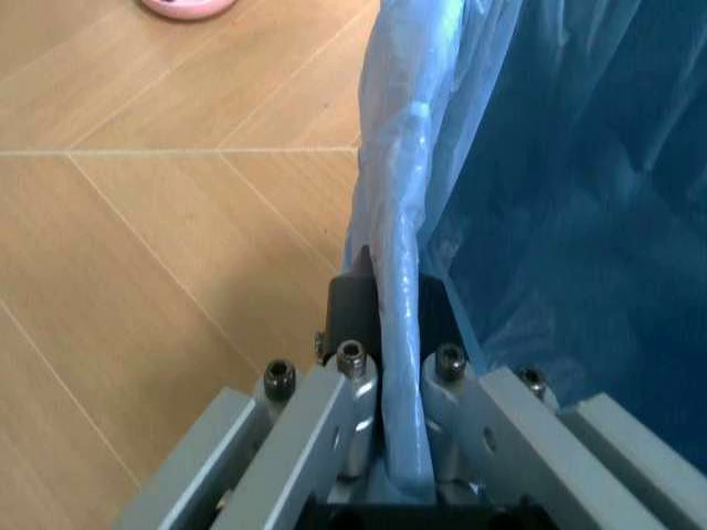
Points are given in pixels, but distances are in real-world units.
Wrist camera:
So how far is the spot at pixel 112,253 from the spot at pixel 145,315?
Approx. 3.2 inches.

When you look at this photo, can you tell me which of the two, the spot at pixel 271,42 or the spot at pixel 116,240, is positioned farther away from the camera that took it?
The spot at pixel 271,42.

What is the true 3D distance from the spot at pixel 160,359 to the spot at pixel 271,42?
Approx. 17.0 inches.

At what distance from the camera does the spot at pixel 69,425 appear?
Approx. 14.6 inches.

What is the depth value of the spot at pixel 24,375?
Approx. 15.0 inches.

